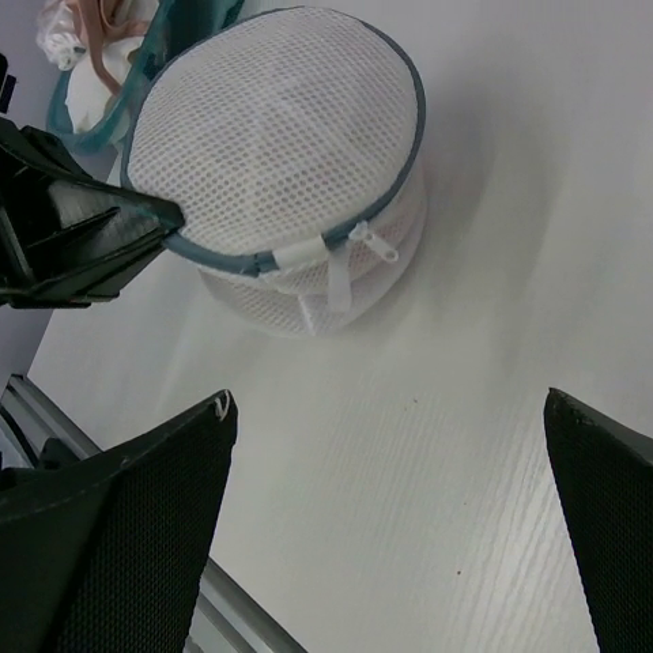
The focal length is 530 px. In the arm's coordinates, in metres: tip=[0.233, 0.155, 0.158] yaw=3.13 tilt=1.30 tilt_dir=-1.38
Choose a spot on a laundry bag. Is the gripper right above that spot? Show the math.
Laundry bag: pixel (280, 132)
Where the gripper would land: (568, 458)
Error right in the picture ≈ -0.078 m
Error up in the picture ≈ 0.147 m
Picture right, in the arm's axes = (cos(yaw), sin(yaw)) = (cos(3.13), sin(3.13)) = (-1.000, 0.012)
Picture up, in the arm's axes = (-sin(yaw), cos(yaw)) = (-0.012, -1.000)
Move = error right × picture right + error up × picture up = -0.078 × (-1.000, 0.012) + 0.147 × (-0.012, -1.000) = (0.076, -0.148) m
New position = tip + move = (0.233, 0.155) + (0.076, -0.148) = (0.309, 0.007) m
Distance to move = √(0.076² + (-0.148)²) = 0.166 m
Lined up (within 0.02 m)? 0.166 ≥ 0.02, so no
